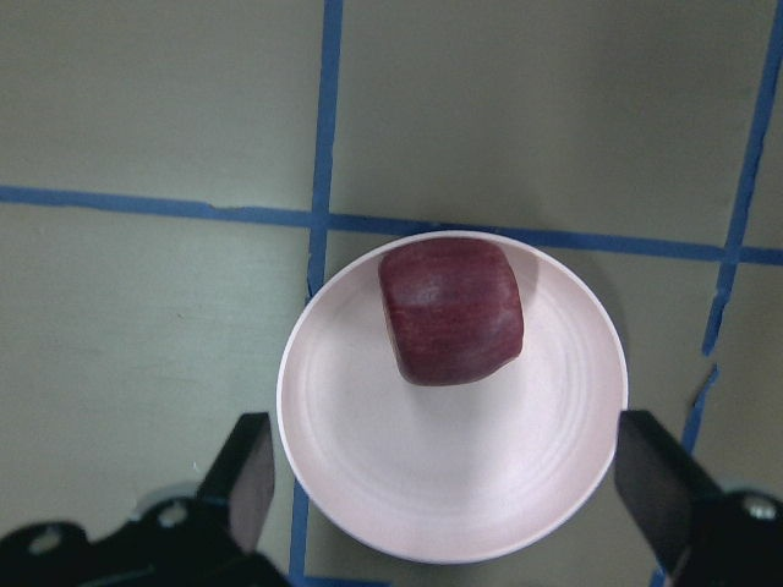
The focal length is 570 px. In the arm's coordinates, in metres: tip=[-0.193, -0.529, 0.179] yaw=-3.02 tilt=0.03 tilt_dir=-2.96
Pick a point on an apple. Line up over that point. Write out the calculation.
Apple: pixel (453, 312)
Going straight down, the gripper lands at: (424, 333)
Gap right in the image ≈ 0.013 m
Gap up in the image ≈ 0.008 m
Image right, in the arm's axes = (cos(yaw), sin(yaw)) = (cos(-3.02), sin(-3.02)) = (-0.993, -0.121)
Image up, in the arm's axes = (-sin(yaw), cos(yaw)) = (0.121, -0.993)
Move = gap right * image right + gap up * image up = 0.013 * (-0.993, -0.121) + 0.008 * (0.121, -0.993) = (-0.012, -0.010) m
New position = tip + move = (-0.193, -0.529) + (-0.012, -0.010) = (-0.205, -0.539) m
Length of the move = sqrt((-0.012)^2 + (-0.010)^2) = 0.016 m
Lined up already (within 0.02 m)? 0.016 < 0.02, so yes
